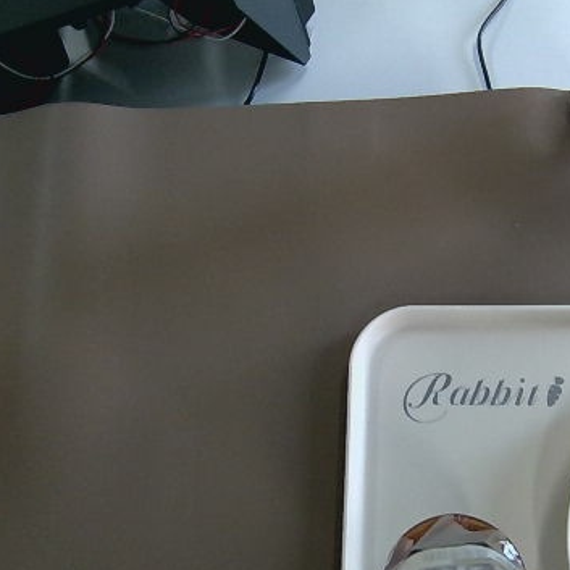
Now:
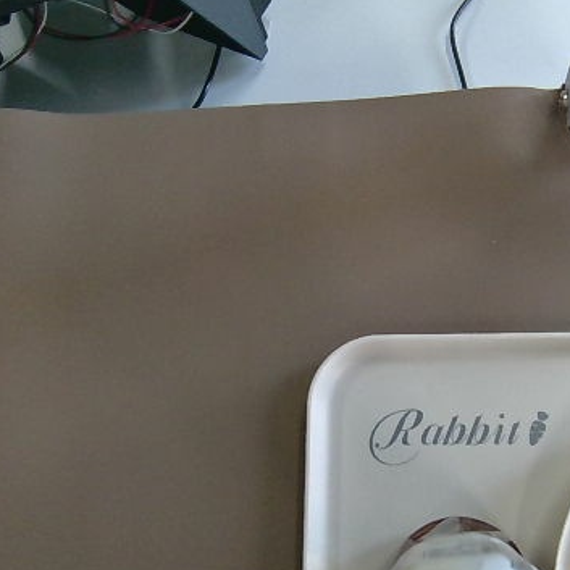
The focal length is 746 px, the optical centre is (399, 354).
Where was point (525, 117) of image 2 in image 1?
[546, 114]
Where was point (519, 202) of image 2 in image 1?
[539, 191]
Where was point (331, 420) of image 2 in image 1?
[368, 382]
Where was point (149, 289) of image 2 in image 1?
[206, 265]
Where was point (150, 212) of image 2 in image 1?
[208, 197]
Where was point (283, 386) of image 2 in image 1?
[325, 352]
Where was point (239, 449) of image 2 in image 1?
[286, 407]
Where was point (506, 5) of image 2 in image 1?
[529, 16]
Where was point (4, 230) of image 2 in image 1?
[77, 211]
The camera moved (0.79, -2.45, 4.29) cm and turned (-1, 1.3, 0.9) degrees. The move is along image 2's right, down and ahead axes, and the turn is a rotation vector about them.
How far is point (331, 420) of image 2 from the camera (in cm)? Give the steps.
Same point in image 1: (368, 382)
Lens distortion: small
With the camera's turn undone = (368, 382) rotated by (1, -1.3, -0.9) degrees = (351, 370)
Parallax in y = 370 − 420 = -50 px
Pixels from centre = 370 − 354 = 16 px
Depth = (focal length × move down − pixels from centre × move ahead) ÷ parallax = (746 × (-2.45) − 16 × 4.29) ÷ (-50) = (-1827.7 − 68.64) ÷ (-50) = -1896.34 ÷ (-50) = 37.9 cm
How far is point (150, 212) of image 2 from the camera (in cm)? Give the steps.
Same point in image 1: (208, 197)
Lens distortion: small
With the camera's turn undone = (208, 197) rotated by (1, -1.3, -0.9) degrees = (187, 186)
Parallax in x = 187 − 150 = 37 px
Pixels from centre = 187 − 399 = -212 px
Depth = (focal length × move right − pixels from centre × move ahead) ÷ parallax = (746 × 0.79 − (-212) × 4.29) ÷ 37 = (589.34 − (-909.48)) ÷ 37 = 1498.82 ÷ 37 = 40.5 cm
